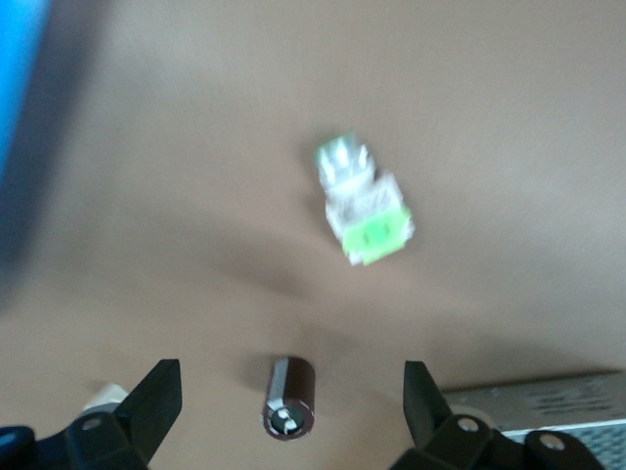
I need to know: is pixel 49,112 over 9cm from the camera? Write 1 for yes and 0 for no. 1
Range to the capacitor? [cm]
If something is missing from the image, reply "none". 20.7cm.
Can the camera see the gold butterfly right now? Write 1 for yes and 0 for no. 0
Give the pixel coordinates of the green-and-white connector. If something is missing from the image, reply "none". 366,212
